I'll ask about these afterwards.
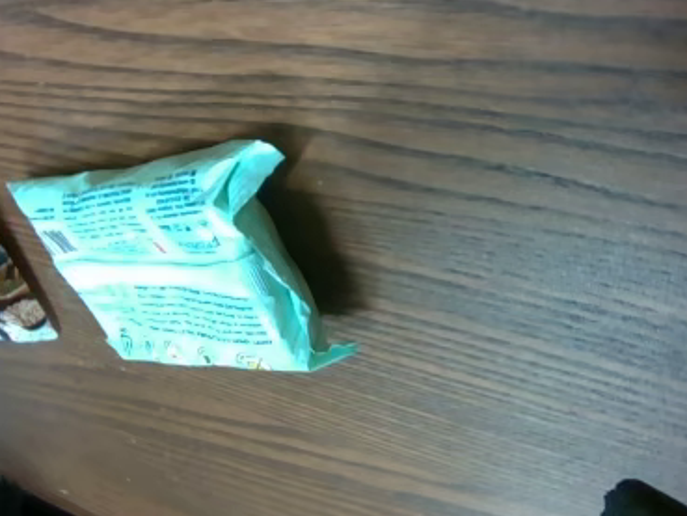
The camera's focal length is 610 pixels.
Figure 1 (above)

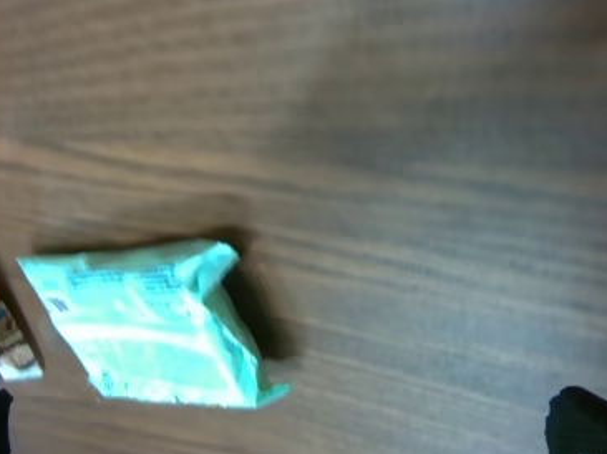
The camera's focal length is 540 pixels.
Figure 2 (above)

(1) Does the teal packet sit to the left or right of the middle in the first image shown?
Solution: Left
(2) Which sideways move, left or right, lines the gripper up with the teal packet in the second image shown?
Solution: Left
